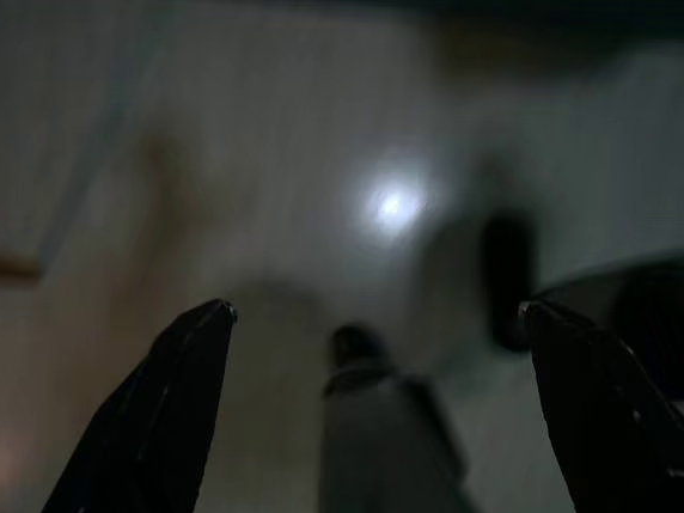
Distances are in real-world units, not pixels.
(1) Please compute the straight-line distance between the point at [305, 227] and the point at [171, 486].
Solution: My estimate is 56.1 centimetres.
(2) Please compute the straight-line distance between the point at [171, 176] and the point at [407, 232].
Solution: My estimate is 30.2 centimetres.
(3) Please compute the straight-line distance between the point at [211, 340] and the point at [252, 188].
Solution: My estimate is 53.3 centimetres.
(4) 4 centimetres: is the point at [171, 486] farther than that from the camera?
Solution: yes
(5) Give me the depth of the point at [272, 172].
Solution: About 60.7 centimetres from the camera.
(6) How far away does the point at [305, 227] sit from the point where this was shot?
Solution: I'd say 63.1 centimetres.
